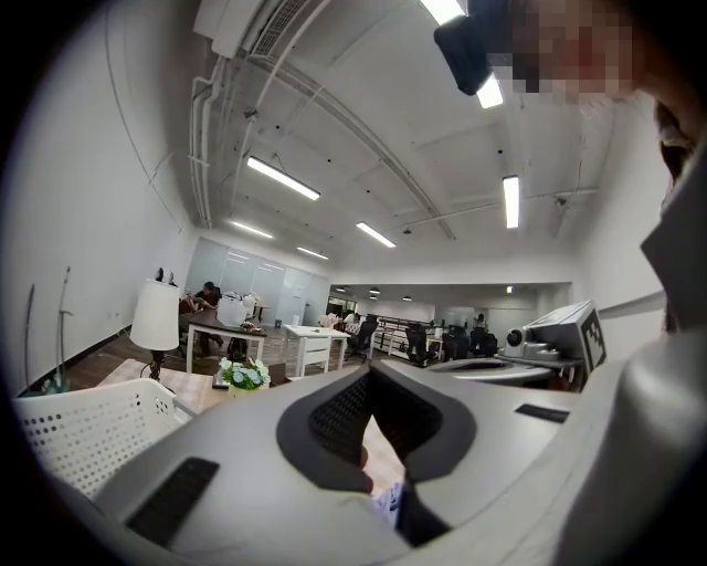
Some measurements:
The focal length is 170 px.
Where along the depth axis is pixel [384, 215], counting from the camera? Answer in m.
3.804 m

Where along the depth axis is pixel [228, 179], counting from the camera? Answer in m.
2.842 m

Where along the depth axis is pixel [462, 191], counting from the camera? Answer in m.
2.452 m

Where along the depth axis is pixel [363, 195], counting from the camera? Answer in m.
3.225 m

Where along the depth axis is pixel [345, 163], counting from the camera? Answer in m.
2.455 m

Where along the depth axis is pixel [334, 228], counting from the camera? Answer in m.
4.880 m

